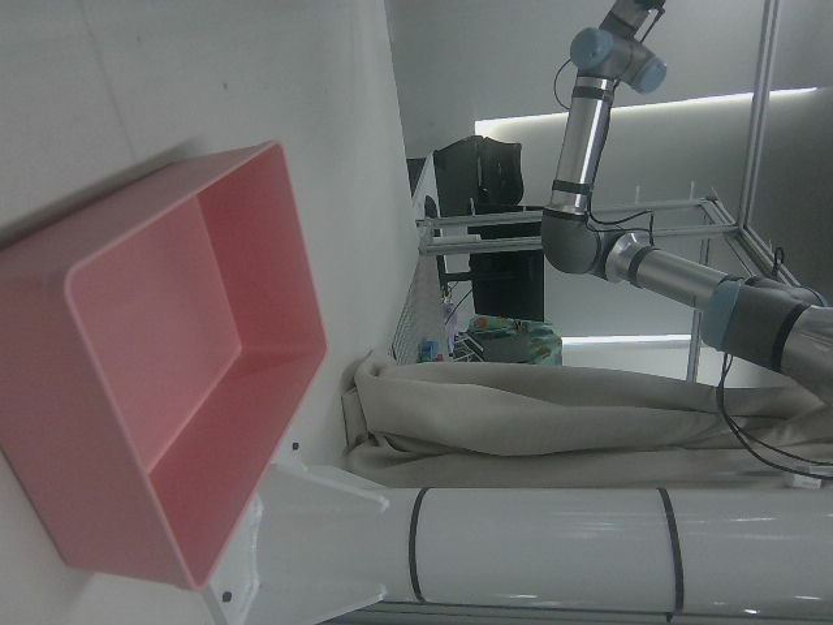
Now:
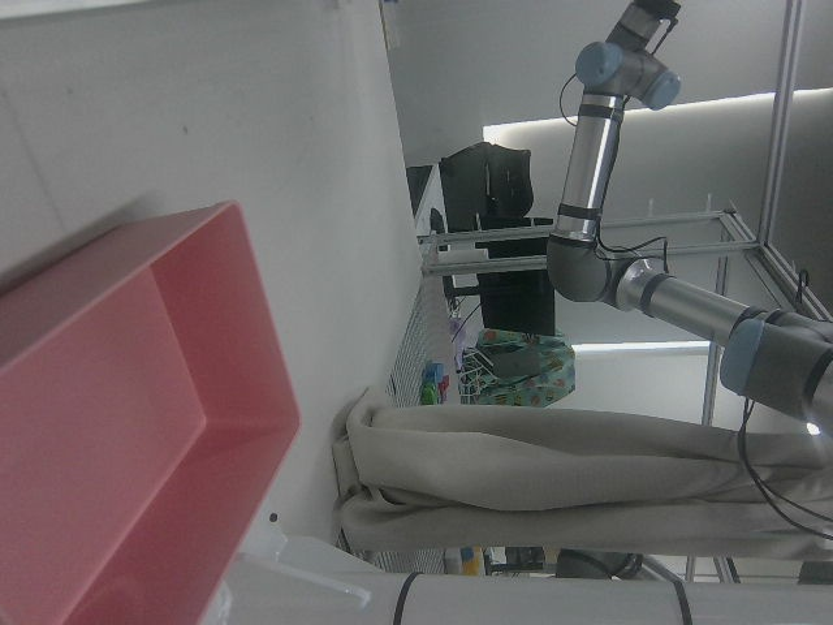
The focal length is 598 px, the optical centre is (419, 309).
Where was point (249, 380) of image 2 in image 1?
[282, 309]
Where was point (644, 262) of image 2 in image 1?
[632, 236]
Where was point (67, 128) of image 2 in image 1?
[136, 69]
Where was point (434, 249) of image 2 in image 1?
[429, 232]
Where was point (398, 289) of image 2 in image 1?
[398, 264]
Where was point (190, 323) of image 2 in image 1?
[232, 255]
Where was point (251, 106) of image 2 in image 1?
[277, 71]
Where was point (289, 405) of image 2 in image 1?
[318, 333]
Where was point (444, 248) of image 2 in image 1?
[438, 233]
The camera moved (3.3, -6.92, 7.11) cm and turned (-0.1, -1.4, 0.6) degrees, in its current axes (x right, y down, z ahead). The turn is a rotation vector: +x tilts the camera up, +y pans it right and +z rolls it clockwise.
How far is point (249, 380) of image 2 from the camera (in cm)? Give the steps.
Match in image 1: (282, 309)
Lens distortion: small
Without the rotation = (282, 309) rotated by (0.1, 1.4, -0.6) degrees = (297, 309)
Disparity in y = 309 - 380 = -71 px
Pixels from centre = 309 - 309 = 0 px
Depth = (focal length * move down - pixels from centre * move ahead) / disparity = (598 * (-6.92) - 0 * 7.11) / (-71) = (-4138.16 - 0) / (-71) = -4138.16 / (-71) = 58.3 cm
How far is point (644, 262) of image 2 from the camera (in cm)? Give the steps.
Match in image 1: (632, 236)
Lens distortion: small
Without the rotation = (632, 236) rotated by (0.1, 1.4, -0.6) degrees = (648, 232)
Disparity in y = 232 - 262 = -30 px
Pixels from centre = 232 - 309 = -77 px
Depth = (focal length * move down - pixels from centre * move ahead) / disparity = (598 * (-6.92) - (-77) * 7.11) / (-30) = (-4138.16 - (-547.47)) / (-30) = -3590.69 / (-30) = 119.7 cm
